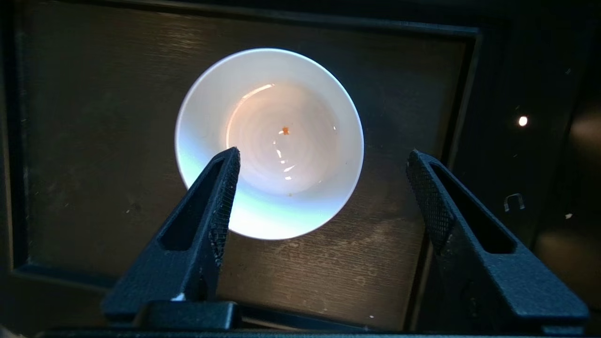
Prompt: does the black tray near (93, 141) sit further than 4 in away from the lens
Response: Yep

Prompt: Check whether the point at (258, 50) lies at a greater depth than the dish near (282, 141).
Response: Nope

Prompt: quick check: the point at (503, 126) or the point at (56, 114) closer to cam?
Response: point at (503, 126)

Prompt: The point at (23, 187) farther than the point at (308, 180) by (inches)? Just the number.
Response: 1.8

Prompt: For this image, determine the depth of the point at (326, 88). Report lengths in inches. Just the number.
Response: 8.1

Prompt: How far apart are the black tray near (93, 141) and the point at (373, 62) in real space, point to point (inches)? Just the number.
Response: 9.7

